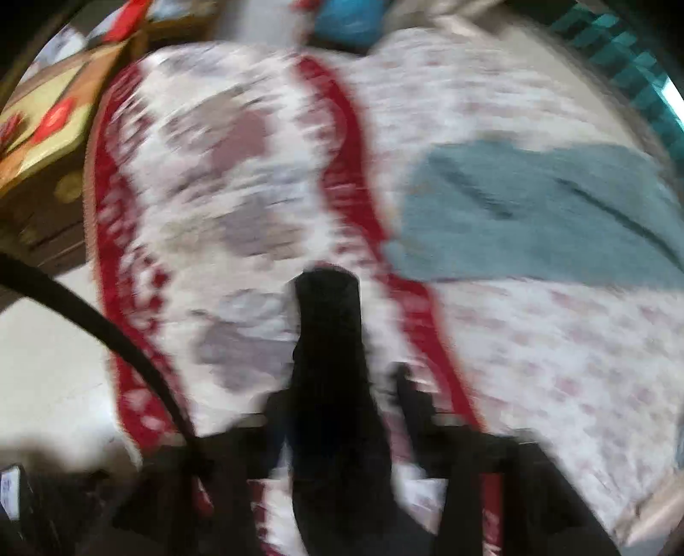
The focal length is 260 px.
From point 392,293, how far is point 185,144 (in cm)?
35.6

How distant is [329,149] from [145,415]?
1.478ft

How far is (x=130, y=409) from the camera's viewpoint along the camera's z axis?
16.9 cm

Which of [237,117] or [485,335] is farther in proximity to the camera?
[485,335]

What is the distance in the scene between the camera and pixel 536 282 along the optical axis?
37.3 centimetres

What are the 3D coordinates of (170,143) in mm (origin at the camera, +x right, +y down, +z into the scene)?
(-219, -203, 234)

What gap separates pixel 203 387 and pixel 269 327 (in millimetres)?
91

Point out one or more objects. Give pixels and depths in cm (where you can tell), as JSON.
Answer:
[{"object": "black strap", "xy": [107, 329]}, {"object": "teal garment", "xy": [535, 214], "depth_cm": 34.7}]

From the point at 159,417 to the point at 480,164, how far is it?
565 millimetres

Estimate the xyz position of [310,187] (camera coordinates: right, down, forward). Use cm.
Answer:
(-5.4, -18.7, 39.6)

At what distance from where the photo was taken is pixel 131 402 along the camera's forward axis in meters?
0.172

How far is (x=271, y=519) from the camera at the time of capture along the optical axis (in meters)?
0.185

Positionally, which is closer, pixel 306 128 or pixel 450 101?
pixel 306 128

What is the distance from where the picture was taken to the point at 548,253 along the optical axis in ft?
1.135

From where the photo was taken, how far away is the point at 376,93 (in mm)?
462

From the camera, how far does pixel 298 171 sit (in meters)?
0.386

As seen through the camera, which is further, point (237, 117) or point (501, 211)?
point (501, 211)

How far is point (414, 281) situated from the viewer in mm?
426
